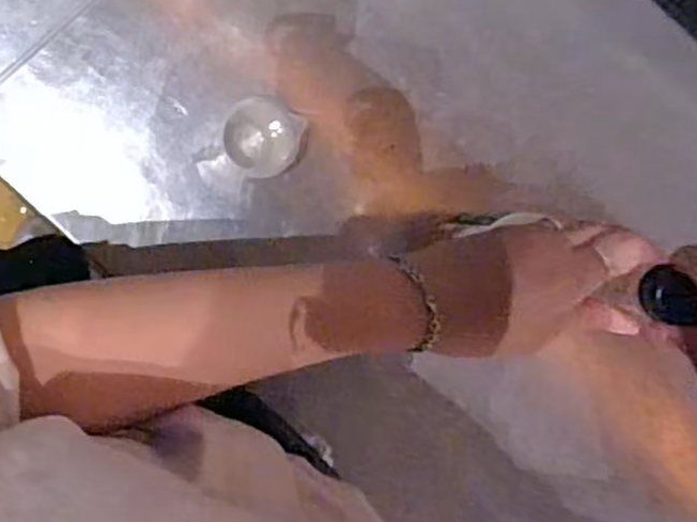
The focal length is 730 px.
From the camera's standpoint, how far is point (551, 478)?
25.27 inches

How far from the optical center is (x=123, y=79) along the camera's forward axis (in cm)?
52.0

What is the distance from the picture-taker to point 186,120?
1.757 feet

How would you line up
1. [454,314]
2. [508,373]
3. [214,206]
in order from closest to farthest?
[454,314], [214,206], [508,373]

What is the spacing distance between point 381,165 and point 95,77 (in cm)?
23.0

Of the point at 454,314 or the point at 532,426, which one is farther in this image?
the point at 532,426

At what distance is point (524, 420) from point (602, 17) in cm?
32.5

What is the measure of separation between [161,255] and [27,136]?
0.451 ft

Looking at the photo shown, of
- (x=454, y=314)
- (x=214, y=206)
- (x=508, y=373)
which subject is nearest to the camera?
(x=454, y=314)

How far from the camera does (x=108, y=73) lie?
1.696ft

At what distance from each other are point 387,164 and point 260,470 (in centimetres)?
30.1

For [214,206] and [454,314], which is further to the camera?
[214,206]

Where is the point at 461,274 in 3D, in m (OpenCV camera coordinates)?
(0.056, 0.004, 0.433)

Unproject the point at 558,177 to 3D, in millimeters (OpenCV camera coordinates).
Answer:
(157, -72, 631)

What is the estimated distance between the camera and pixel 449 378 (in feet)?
1.998

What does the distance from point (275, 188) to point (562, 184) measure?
0.229m

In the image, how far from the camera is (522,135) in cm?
62.0

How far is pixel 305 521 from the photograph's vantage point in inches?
12.40

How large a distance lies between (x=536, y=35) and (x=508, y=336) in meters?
0.308

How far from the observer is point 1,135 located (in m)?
0.504

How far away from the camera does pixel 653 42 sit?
65.4 centimetres

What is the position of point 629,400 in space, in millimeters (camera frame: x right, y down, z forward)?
(198, 96, 641)

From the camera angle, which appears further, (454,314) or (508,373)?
(508,373)
